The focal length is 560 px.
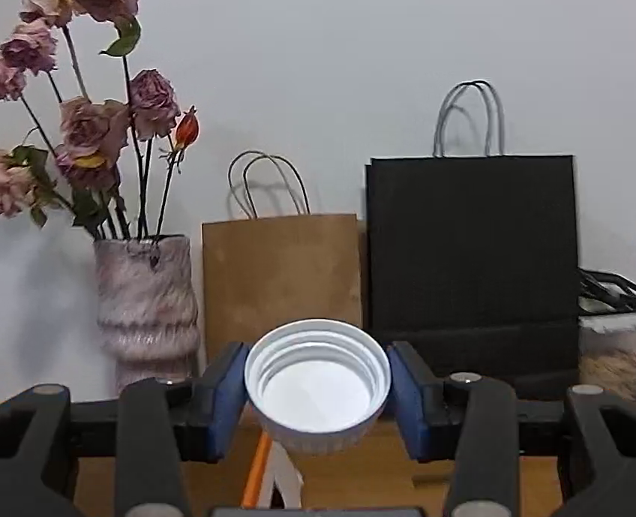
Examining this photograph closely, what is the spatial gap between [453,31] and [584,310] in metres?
0.409

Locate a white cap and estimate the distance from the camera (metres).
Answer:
(316, 394), 0.143 metres

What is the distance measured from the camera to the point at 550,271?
2.019ft

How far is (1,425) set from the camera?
8.5 cm

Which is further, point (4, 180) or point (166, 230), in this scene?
point (166, 230)

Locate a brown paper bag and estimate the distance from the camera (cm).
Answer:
(282,278), 68.8 cm

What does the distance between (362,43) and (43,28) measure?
0.417 m

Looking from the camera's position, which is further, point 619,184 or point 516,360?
point 619,184

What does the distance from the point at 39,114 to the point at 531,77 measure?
71.7cm

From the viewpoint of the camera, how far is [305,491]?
49.2 centimetres

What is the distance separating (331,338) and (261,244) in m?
0.553

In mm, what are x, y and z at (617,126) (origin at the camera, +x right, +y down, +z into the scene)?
(430, -183, 704)

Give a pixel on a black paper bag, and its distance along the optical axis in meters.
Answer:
(472,264), 0.624 meters

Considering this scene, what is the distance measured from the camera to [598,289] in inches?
24.40

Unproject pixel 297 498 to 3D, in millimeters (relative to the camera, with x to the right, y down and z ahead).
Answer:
(-18, 208, 454)

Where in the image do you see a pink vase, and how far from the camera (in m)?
(146, 301), 0.638 m

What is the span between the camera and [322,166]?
734 millimetres

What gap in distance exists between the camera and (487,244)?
24.46 inches

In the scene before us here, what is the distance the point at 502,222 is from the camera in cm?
61.9

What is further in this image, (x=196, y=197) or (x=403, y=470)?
(x=196, y=197)

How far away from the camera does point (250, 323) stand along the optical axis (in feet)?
2.280

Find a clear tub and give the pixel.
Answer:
[611, 351]
